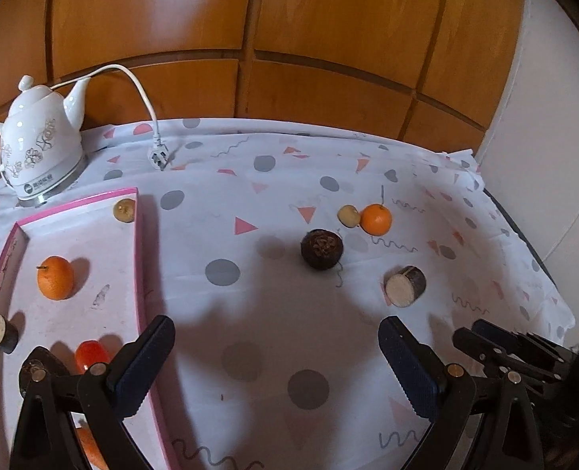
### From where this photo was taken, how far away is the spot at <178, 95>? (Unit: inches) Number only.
13.8

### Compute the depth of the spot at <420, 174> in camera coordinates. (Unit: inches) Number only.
17.2

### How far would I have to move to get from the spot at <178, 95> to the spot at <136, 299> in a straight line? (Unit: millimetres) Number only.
373

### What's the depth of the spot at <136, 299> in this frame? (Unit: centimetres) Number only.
13.8

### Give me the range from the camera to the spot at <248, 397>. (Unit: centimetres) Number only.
13.8

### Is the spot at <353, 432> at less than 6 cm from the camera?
no

